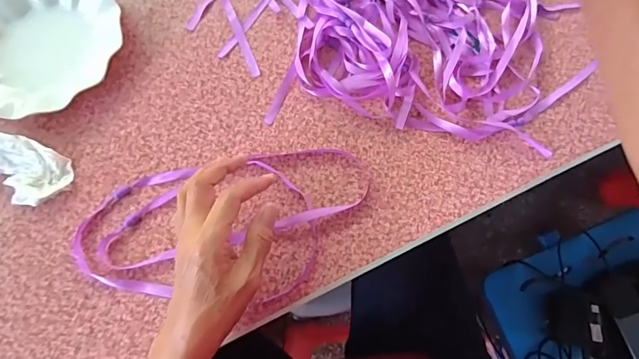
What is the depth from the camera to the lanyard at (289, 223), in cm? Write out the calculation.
Opposite edges: (71, 255), (364, 199)
Actual size across the view: about 30.3 cm
Size in pixels = sqrt((364 - 71)^2 + (255 - 199)^2) = 298 px
Focal length: about 400 px
Depth = focal length * actual size / size in pixels = 400 * 30.3 / 298 = 40.7 cm
